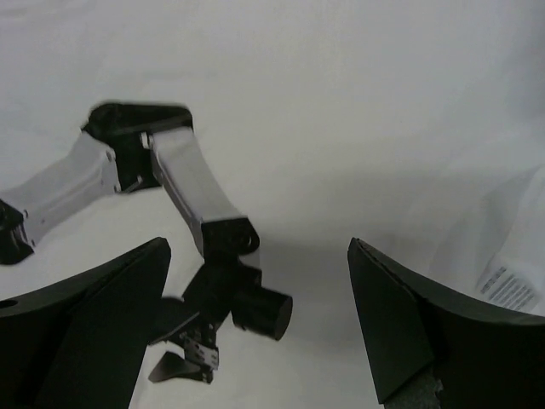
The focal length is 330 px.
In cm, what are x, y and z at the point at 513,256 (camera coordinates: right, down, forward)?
(14.2, 2.8, 19.4)

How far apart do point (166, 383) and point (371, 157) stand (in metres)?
0.231

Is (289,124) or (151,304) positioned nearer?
(151,304)

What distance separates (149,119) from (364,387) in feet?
0.772

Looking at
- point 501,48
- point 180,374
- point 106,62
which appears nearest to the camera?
point 501,48

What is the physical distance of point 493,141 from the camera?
0.186 meters

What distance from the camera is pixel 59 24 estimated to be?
0.229 meters

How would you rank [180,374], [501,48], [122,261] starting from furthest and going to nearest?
1. [180,374]
2. [501,48]
3. [122,261]

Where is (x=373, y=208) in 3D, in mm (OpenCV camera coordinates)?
(62, -1, 206)

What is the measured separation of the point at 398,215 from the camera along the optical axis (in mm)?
204

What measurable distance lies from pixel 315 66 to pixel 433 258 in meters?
0.137

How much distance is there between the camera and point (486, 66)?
0.181 m

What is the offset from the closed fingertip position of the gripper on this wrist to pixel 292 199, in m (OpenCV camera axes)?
(0.019, -0.023, 0.067)

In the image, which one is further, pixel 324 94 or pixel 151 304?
pixel 324 94

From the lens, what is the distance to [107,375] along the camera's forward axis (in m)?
0.095

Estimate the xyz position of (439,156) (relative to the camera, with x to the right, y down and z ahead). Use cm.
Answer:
(9.7, -3.1, 19.3)

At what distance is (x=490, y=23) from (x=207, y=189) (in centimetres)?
18.9

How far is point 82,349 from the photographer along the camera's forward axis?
0.082m

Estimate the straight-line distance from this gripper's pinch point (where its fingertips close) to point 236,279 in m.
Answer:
0.089

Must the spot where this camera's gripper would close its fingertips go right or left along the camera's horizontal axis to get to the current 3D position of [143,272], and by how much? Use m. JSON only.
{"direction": "left", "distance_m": 0.040}

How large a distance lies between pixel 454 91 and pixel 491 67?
2.2cm

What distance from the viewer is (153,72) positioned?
0.220 meters

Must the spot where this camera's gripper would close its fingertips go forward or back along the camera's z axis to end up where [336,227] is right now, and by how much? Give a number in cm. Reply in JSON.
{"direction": "forward", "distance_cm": 6.3}

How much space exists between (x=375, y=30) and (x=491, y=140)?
0.298 feet

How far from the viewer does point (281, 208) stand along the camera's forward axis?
0.218m

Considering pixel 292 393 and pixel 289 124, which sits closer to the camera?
pixel 289 124

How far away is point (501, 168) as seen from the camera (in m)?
0.187
